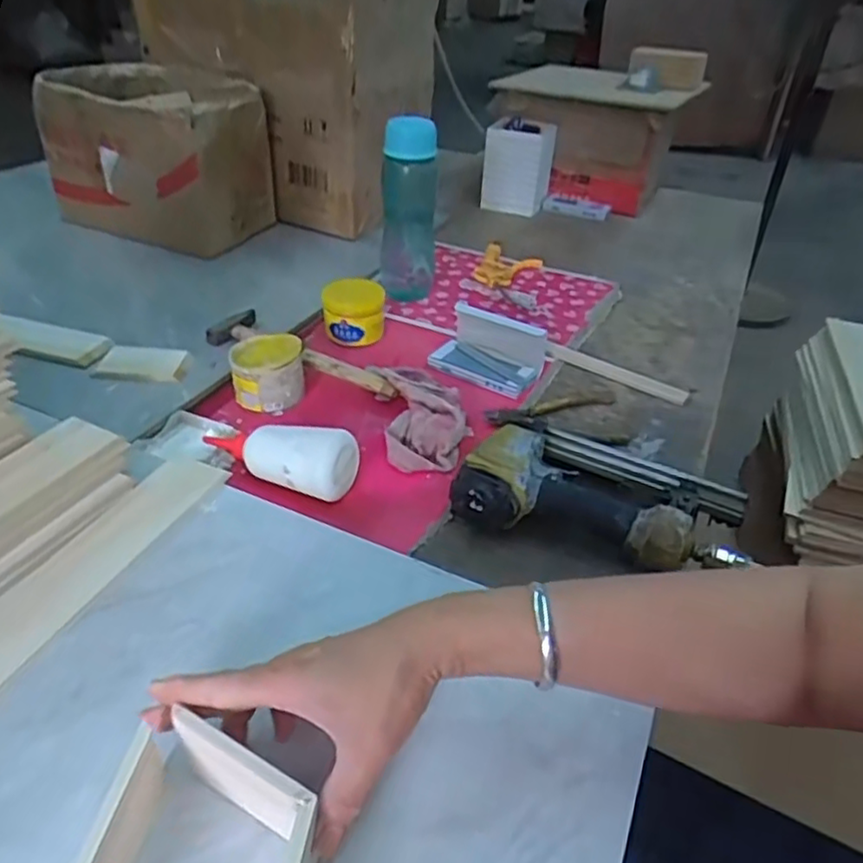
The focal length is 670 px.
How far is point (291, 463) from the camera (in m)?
0.602
